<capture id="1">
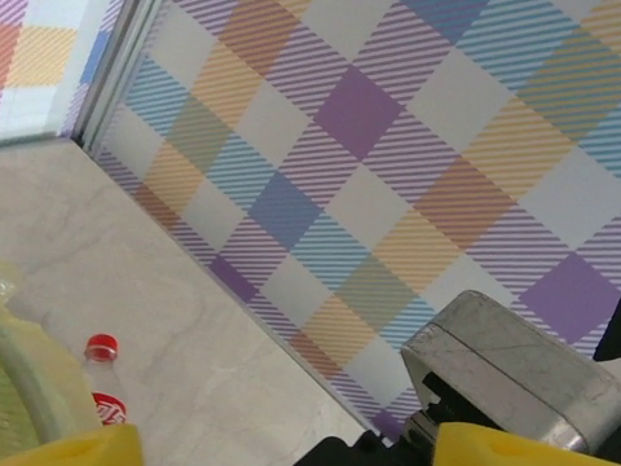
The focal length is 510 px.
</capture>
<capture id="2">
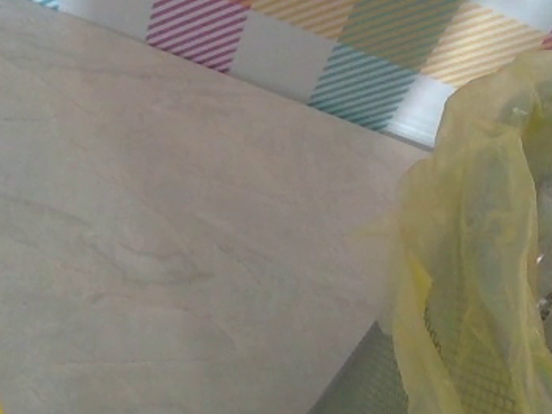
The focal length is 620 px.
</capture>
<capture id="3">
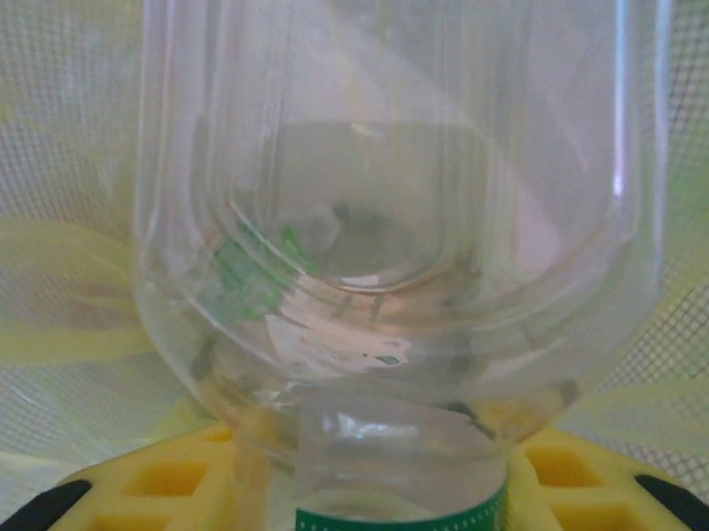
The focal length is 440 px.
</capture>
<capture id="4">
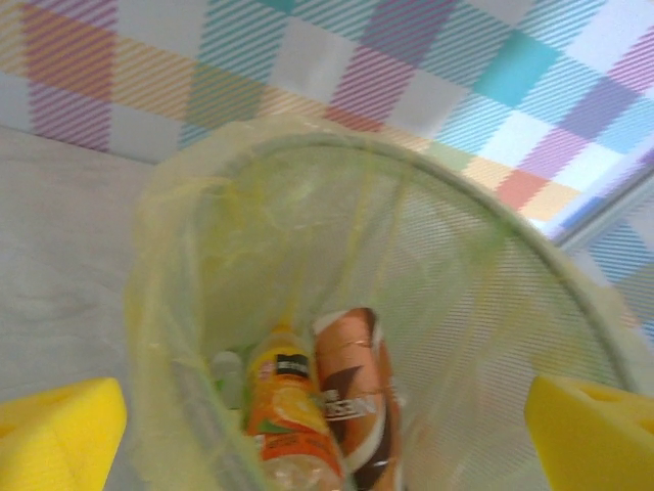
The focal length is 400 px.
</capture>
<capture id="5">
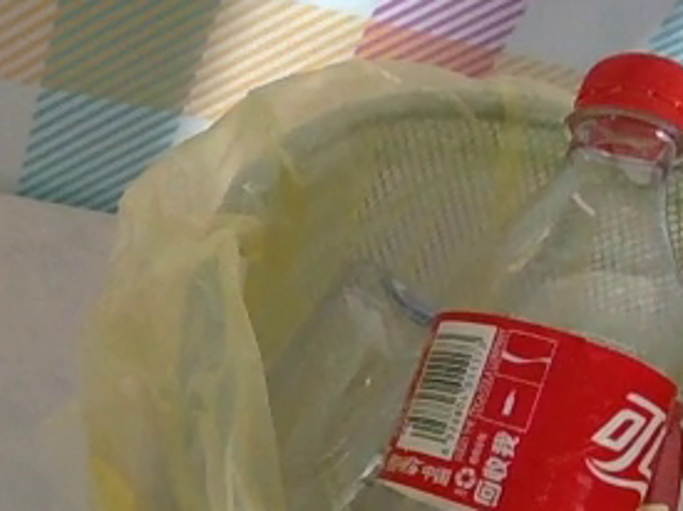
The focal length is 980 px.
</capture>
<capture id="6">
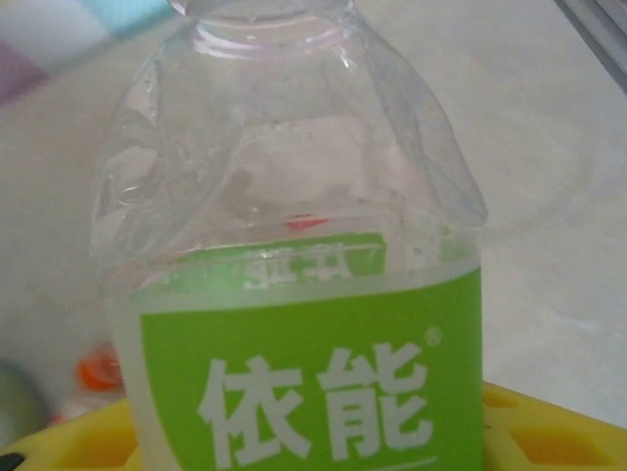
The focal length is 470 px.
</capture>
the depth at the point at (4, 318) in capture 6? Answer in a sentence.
The camera is 423mm from the point at (4, 318) in capture 6.
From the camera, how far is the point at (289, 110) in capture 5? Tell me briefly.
Close to 252mm.
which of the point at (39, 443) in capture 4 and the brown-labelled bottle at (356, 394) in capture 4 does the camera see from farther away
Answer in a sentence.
I'd go with the brown-labelled bottle at (356, 394) in capture 4.
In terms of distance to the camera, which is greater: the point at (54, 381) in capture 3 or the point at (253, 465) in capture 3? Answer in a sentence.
The point at (54, 381) in capture 3 is farther.
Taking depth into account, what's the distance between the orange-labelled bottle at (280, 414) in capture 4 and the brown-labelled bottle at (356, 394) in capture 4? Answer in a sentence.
That's roughly 55mm.
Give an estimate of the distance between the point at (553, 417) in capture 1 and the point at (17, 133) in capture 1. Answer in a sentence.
I'd say 783mm.
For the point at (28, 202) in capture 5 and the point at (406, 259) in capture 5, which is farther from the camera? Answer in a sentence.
The farther one is the point at (28, 202) in capture 5.
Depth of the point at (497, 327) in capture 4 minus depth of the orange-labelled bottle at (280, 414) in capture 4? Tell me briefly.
49mm.
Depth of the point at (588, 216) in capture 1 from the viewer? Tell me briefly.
Maybe 594mm.
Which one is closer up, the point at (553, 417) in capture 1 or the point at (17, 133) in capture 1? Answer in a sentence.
I'd say the point at (553, 417) in capture 1.
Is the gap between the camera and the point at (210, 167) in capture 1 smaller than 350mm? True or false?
False
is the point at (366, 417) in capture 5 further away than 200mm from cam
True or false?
True
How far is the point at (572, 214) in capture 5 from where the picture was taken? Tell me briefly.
267mm from the camera.
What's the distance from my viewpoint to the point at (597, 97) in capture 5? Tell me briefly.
Close to 274mm.
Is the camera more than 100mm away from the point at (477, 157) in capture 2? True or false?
True
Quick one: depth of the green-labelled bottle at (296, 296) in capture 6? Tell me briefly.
Approximately 52mm.
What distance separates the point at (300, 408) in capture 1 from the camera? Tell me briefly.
Depth: 646mm.
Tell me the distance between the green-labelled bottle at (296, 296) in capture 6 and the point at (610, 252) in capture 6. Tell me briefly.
Approximately 305mm.
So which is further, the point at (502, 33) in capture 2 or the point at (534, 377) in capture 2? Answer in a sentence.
My answer is the point at (502, 33) in capture 2.
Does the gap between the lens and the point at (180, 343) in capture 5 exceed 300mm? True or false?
False
